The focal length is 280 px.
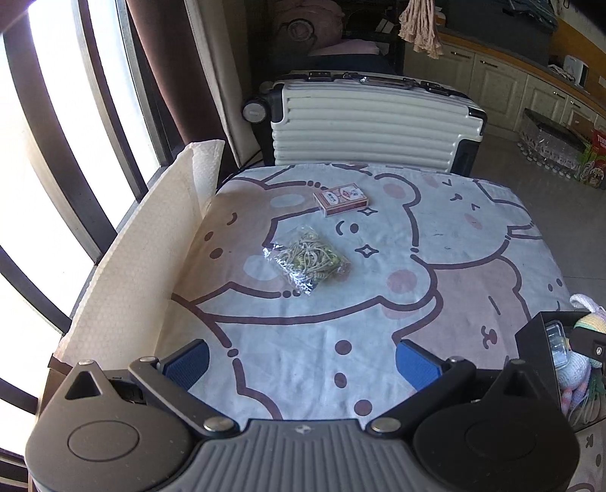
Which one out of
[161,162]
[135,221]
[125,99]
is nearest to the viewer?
[135,221]

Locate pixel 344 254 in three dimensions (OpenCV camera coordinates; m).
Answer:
(0.066, -0.035, 0.438)

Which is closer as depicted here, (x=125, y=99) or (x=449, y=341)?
(x=449, y=341)

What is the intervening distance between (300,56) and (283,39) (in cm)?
7.1

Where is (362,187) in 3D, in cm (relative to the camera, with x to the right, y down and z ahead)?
(12.1, -18.1, 54.1)

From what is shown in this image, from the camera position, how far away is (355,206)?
1.641 feet

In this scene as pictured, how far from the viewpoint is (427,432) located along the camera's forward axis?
55mm

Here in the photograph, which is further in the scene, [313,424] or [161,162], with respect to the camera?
[161,162]

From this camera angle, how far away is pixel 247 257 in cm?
44.9

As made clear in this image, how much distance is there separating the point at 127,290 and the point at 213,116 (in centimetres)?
38.3

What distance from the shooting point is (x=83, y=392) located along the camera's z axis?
0.07m

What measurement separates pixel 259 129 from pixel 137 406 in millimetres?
616

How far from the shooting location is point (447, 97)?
1.553 ft

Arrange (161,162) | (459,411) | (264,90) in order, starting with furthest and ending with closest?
(161,162) → (264,90) → (459,411)

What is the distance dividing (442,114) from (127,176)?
0.64 m

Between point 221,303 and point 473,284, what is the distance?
15.32 inches

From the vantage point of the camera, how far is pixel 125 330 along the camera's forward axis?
0.960 feet

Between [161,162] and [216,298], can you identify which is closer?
[216,298]

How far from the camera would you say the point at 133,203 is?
1.567 ft

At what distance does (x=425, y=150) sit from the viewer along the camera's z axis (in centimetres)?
54.4

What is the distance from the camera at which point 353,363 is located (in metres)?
0.33

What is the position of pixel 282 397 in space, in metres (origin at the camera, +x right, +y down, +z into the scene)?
(-0.023, 0.142, 0.313)

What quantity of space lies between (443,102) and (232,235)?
0.50 meters
